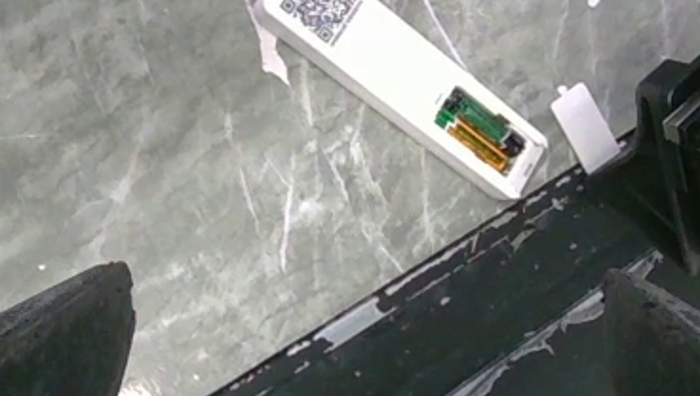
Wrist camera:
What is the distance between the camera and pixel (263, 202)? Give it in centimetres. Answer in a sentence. The camera is separated from pixel (263, 202) by 36.1 centimetres.
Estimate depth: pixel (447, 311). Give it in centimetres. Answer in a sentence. Measured from the camera, pixel (447, 311) is 39.3 centimetres away.
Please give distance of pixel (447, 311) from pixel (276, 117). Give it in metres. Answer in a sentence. The actual distance between pixel (447, 311) and pixel (276, 117) is close to 0.123 metres.
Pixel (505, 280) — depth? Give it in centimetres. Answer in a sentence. In this image, the depth of pixel (505, 280) is roughly 40.4 centimetres.
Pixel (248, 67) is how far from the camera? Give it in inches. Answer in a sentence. Looking through the camera, pixel (248, 67) is about 14.1 inches away.
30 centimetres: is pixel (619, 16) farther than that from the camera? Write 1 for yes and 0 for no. 1
